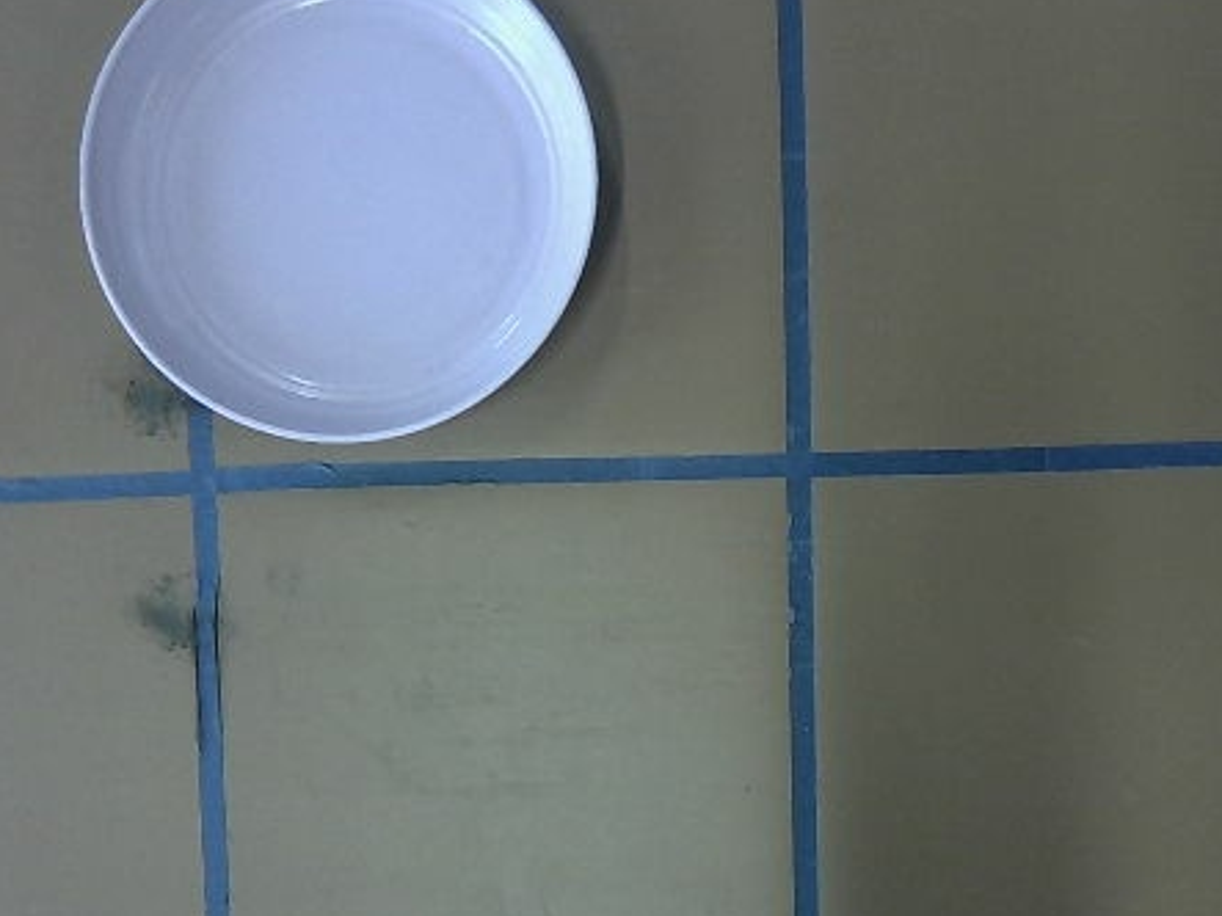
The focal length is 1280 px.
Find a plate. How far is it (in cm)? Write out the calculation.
Position in the image: (343, 155)
Edges: (81, 177), (597, 177)
Apparent span = 597 - 81 = 516 px
Real span ≈ 19.7 cm
Distance = focal length * real span / apparent span = 1280 * 19.7 / 516 = 48.9 cm
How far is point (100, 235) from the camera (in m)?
0.487
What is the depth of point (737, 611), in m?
0.509
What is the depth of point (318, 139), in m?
0.503
